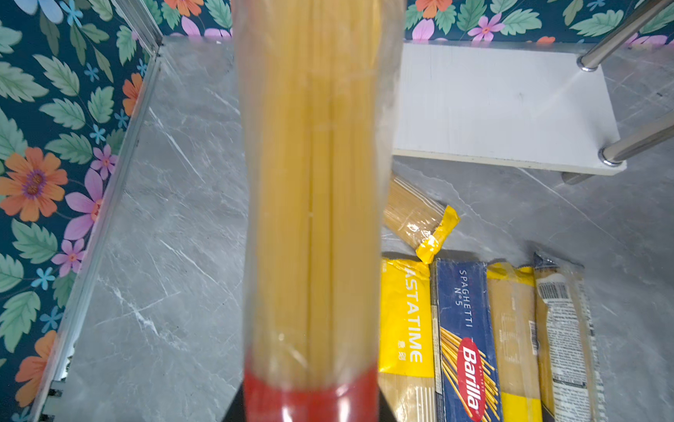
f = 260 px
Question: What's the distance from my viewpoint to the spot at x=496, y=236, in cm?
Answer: approximately 44.0 cm

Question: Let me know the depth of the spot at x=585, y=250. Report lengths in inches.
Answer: approximately 17.4 in

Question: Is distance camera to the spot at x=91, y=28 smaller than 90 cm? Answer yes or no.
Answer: yes

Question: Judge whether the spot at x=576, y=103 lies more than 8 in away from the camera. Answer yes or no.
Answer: yes

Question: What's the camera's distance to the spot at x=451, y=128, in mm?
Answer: approximately 418 mm

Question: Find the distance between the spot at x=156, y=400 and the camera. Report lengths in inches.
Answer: approximately 13.5 in

